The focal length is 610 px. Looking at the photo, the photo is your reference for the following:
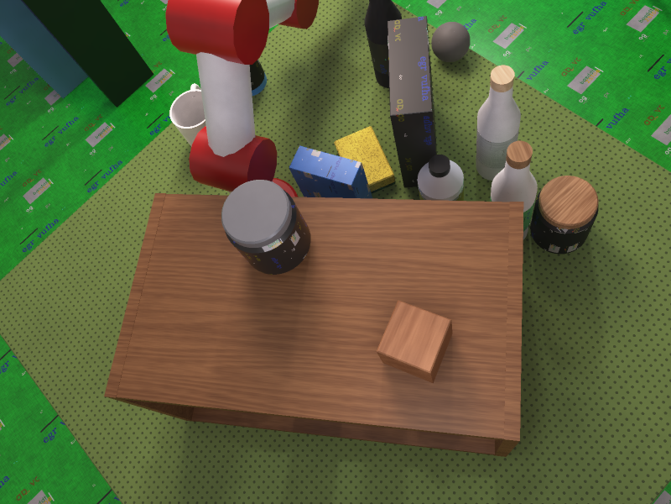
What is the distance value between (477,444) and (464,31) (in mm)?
667

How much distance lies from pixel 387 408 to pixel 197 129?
608 millimetres

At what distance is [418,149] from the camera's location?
907 millimetres

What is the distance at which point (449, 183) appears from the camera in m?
0.877

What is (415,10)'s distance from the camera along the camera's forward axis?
2.139m

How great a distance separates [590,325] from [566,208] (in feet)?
0.574

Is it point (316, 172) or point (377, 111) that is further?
point (377, 111)

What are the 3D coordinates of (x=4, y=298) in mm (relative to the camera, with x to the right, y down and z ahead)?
(-586, 82, 1089)

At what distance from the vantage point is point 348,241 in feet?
2.433

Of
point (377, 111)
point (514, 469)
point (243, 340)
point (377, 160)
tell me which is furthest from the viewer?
point (377, 111)

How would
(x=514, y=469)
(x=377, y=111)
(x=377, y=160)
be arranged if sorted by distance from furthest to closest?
(x=377, y=111), (x=377, y=160), (x=514, y=469)

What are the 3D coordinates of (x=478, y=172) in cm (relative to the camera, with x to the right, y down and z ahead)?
(23.3, -12.9, 100.0)

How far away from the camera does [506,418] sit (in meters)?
0.632

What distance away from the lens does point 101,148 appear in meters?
2.181

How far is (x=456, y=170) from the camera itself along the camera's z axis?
34.89 inches

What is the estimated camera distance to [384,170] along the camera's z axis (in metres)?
1.002

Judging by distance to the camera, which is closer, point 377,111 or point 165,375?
point 165,375

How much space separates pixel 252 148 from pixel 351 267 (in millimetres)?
230

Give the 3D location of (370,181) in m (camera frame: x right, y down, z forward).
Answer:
(0.057, -0.115, 1.000)

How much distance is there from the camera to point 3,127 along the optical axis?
231.1 cm

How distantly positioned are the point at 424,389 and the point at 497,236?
194mm

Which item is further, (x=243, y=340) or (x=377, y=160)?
(x=377, y=160)

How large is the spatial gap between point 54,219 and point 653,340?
189.6 centimetres
